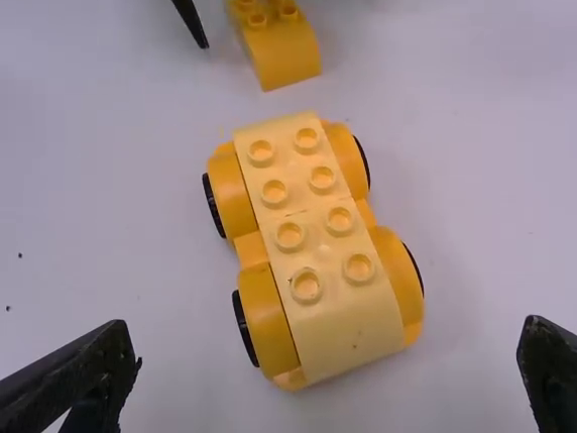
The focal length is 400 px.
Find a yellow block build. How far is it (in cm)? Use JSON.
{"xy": [328, 297], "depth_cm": 11.4}
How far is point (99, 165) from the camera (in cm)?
17.6
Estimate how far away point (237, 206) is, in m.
0.135
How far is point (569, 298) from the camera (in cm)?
15.5
